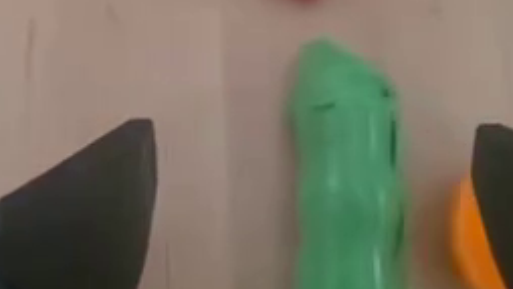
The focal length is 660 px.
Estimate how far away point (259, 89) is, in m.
0.202
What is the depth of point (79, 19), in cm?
20.1
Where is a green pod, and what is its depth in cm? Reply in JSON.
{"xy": [350, 277], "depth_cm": 16.4}
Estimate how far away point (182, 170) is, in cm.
19.2
